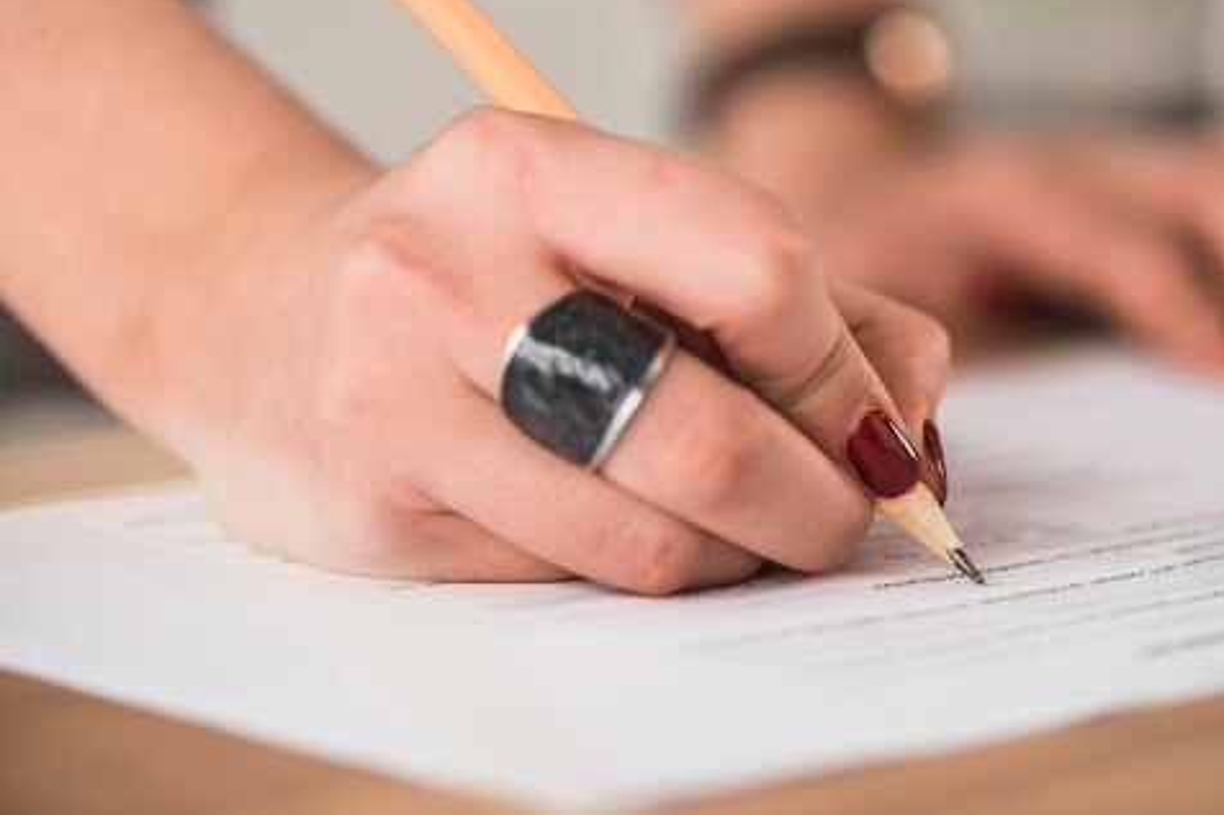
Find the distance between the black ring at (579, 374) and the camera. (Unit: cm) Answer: 37.9cm.
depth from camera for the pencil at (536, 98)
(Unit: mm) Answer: 428mm.
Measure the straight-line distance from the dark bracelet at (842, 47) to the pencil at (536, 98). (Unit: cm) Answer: 33.9cm.
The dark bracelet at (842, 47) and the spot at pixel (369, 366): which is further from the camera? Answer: The dark bracelet at (842, 47).
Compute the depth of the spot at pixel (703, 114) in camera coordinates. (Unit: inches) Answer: 30.5in.
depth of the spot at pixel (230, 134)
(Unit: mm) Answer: 447mm.
